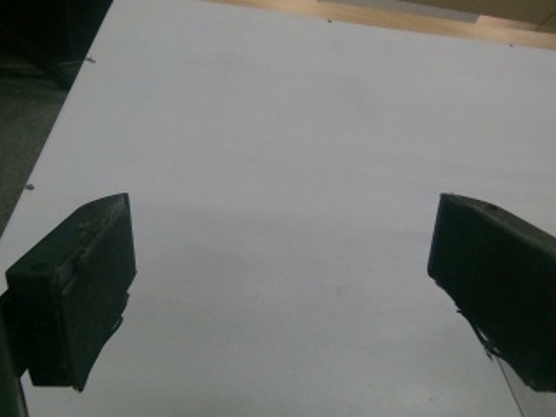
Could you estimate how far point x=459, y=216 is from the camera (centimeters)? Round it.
10
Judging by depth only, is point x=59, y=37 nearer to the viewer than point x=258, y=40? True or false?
False
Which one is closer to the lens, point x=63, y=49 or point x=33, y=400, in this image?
point x=33, y=400
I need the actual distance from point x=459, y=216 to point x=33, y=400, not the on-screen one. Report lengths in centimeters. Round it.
14
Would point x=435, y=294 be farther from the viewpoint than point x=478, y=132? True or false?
False
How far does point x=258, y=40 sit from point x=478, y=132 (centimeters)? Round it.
19
